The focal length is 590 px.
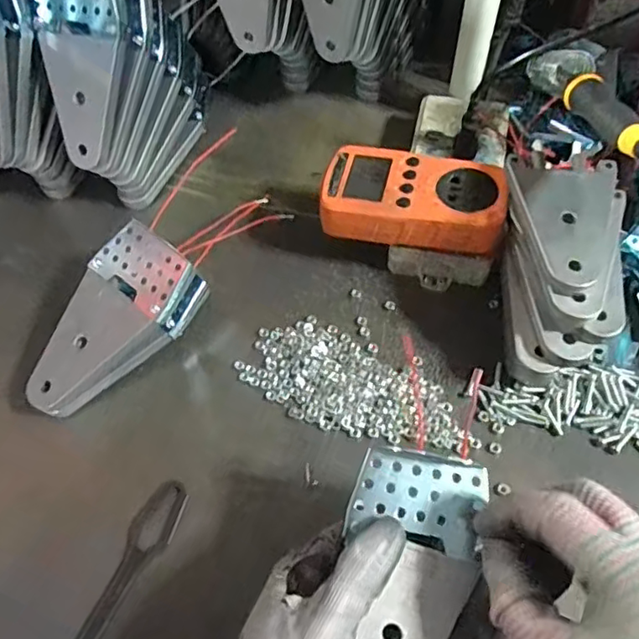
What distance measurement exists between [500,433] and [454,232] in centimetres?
13.6

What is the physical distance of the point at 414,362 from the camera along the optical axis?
41.1 cm

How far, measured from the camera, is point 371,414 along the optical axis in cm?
38.9

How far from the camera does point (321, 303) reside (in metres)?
0.443

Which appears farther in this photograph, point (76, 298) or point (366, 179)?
point (366, 179)

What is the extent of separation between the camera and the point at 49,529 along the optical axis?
1.214ft

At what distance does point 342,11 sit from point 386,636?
1.366ft

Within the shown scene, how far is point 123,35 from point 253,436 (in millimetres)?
289

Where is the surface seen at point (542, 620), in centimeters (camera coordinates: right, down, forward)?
(8.9, 12.0, 23.4)

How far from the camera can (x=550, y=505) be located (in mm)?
242

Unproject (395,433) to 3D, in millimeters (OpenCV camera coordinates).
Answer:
(49, 74, 383)

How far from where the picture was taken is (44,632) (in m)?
0.337

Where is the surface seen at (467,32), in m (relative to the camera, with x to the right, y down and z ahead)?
(0.118, -0.228, 0.469)

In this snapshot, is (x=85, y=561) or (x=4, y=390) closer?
(x=85, y=561)

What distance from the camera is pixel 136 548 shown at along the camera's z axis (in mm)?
356

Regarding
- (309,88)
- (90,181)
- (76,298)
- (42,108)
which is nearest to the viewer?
(76,298)

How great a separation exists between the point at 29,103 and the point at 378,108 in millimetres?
302

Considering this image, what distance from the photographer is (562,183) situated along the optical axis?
14.91 inches

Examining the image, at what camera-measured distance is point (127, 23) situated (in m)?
0.406

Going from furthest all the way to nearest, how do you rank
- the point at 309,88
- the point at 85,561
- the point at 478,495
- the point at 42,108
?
the point at 309,88 > the point at 42,108 > the point at 85,561 > the point at 478,495

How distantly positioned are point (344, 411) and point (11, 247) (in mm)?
310

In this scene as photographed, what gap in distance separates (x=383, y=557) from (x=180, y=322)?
22.4 centimetres
